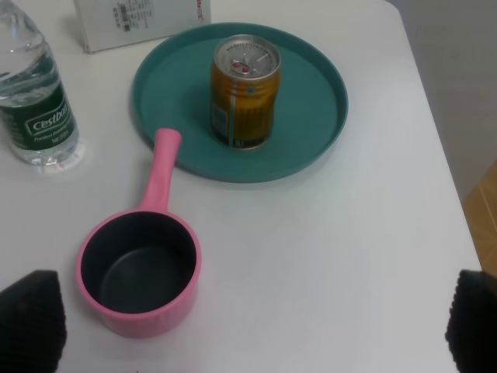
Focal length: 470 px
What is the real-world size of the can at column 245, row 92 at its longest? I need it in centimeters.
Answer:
approximately 10.7 centimeters
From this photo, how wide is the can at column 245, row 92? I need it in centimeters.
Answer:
approximately 6.0 centimeters
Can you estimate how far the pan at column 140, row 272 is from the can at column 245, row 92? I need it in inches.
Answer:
approximately 6.9 inches
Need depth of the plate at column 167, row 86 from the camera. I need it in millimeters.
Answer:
approximately 514 millimeters
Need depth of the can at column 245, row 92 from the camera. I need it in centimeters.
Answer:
approximately 40.8 centimeters
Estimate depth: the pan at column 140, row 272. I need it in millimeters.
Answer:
approximately 382 millimeters
